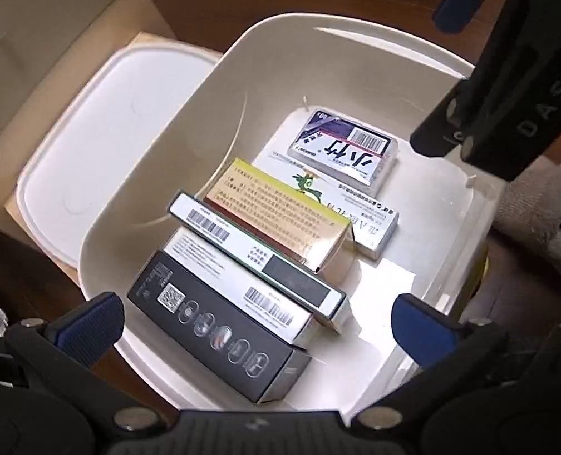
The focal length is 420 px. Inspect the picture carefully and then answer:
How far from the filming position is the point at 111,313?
0.123 meters

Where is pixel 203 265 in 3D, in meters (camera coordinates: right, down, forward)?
(-0.055, 0.028, 0.300)

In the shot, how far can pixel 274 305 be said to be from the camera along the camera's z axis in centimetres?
27.8

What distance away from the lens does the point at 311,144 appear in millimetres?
371

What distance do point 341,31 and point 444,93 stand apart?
104mm

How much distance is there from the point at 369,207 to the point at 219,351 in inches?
6.53

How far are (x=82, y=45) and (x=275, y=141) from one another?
1.193 ft

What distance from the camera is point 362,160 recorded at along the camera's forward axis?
1.164 feet

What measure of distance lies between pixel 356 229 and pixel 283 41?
17.6 centimetres

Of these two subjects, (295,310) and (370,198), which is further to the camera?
(370,198)

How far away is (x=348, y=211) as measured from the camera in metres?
0.342

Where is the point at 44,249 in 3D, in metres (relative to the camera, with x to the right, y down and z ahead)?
(-0.302, 0.032, 0.479)

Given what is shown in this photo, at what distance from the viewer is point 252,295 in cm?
28.4

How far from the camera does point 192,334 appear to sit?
27.8cm

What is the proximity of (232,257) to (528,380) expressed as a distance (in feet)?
0.791

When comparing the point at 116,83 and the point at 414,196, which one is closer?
the point at 414,196

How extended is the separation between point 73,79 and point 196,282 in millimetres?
435

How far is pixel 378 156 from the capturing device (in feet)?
1.156

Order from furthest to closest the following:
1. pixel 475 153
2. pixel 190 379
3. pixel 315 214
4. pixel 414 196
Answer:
pixel 414 196 → pixel 315 214 → pixel 190 379 → pixel 475 153

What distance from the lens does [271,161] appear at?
38.2 centimetres

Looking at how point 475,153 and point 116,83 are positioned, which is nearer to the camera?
point 475,153

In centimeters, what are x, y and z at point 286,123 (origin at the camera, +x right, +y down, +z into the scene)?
(0.7, -10.2, 40.5)

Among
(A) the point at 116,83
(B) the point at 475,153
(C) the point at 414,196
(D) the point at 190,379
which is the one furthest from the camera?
(A) the point at 116,83
